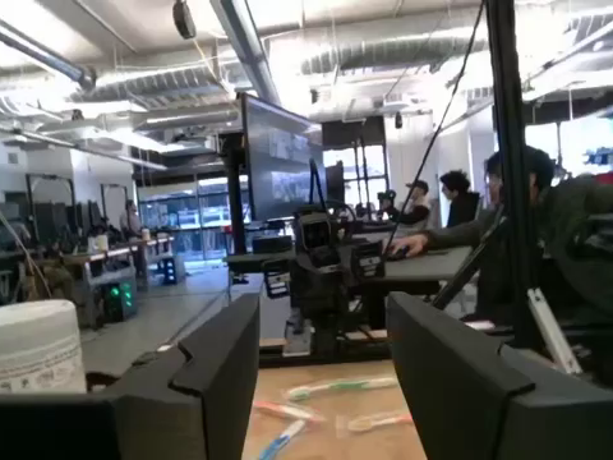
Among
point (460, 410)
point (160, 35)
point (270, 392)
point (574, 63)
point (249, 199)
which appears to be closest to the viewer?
point (460, 410)

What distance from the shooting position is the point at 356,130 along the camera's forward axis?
16.948 ft

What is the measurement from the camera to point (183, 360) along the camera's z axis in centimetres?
6.8

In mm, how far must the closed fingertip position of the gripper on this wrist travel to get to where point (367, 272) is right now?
547

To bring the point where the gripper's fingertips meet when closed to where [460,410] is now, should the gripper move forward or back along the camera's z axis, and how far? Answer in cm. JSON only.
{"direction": "back", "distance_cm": 3.8}

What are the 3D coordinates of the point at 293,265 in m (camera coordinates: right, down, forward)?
(-0.021, 0.053, 0.625)

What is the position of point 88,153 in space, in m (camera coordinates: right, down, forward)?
(-2.724, -0.952, 5.007)

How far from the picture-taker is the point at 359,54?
405.2 centimetres

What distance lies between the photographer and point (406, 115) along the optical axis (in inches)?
205.55

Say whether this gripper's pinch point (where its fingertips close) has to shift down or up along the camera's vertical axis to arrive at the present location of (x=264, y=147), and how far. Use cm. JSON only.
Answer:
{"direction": "up", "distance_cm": 29.5}

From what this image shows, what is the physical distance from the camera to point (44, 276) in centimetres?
418.5

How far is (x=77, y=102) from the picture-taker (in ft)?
13.81

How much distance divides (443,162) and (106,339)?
3.94 meters

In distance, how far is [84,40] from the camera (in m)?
3.69

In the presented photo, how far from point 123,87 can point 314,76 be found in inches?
78.91

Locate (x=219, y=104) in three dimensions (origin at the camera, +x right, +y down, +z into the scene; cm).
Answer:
(-108.0, -154.5, 503.5)

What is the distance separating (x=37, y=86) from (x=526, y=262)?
15.680ft

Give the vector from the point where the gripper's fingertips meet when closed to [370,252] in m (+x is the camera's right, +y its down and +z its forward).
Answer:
(0.094, 0.014, 0.535)

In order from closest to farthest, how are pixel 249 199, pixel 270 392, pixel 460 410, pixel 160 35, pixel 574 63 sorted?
pixel 460 410, pixel 270 392, pixel 249 199, pixel 160 35, pixel 574 63

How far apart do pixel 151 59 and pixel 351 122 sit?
242.2 cm

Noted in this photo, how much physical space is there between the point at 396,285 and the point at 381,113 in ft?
14.33

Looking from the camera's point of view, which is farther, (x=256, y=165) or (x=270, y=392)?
(x=256, y=165)

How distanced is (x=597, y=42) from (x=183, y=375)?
522.8cm

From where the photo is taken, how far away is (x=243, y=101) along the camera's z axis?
4.321ft

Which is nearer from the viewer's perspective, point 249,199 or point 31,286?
point 249,199

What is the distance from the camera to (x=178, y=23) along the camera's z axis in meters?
3.32

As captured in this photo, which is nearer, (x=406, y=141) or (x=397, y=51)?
(x=397, y=51)
